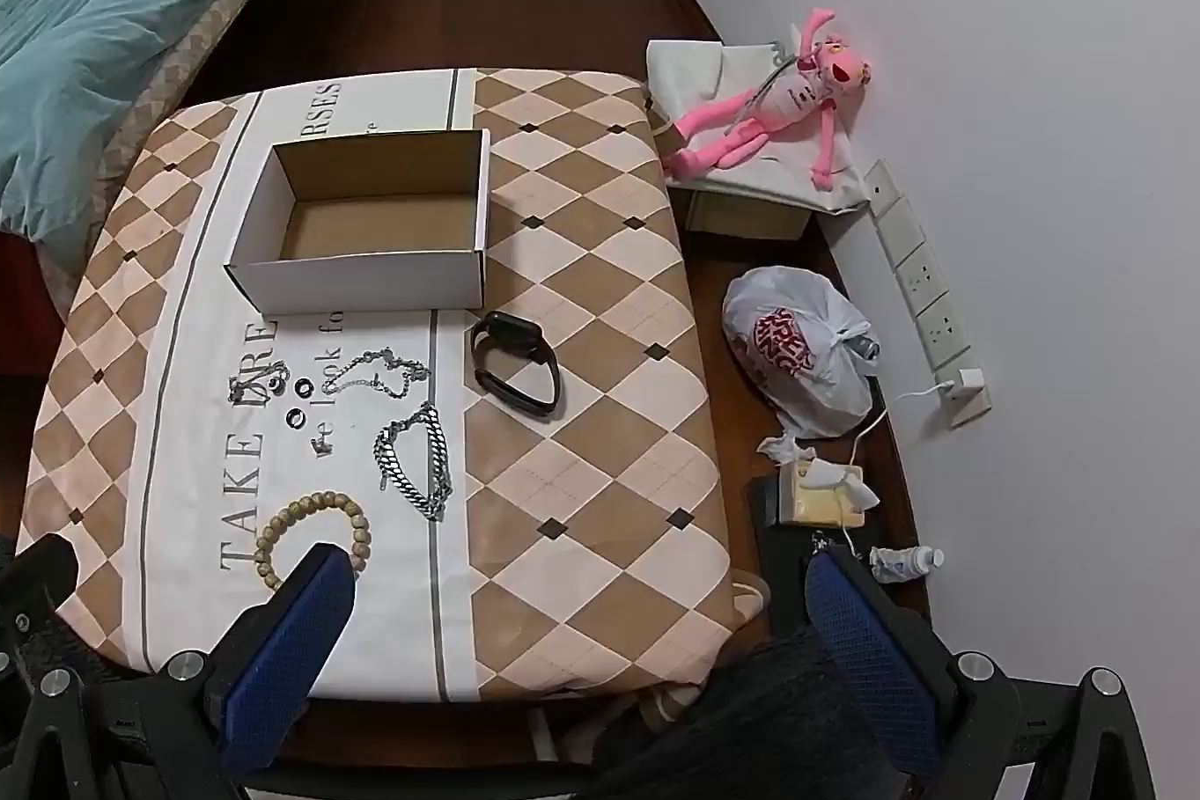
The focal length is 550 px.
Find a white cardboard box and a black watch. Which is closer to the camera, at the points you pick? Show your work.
White cardboard box: at (360, 218), depth ~ 40.5 cm
Black watch: at (521, 338), depth ~ 36.0 cm
Comparison: 36.0 < 40.5
Closer: black watch
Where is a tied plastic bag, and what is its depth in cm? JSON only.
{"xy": [795, 333], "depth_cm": 72.1}
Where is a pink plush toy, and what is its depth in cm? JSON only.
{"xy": [829, 71], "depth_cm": 68.9}
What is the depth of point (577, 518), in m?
0.340
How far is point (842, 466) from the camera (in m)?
0.792
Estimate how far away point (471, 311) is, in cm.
38.7
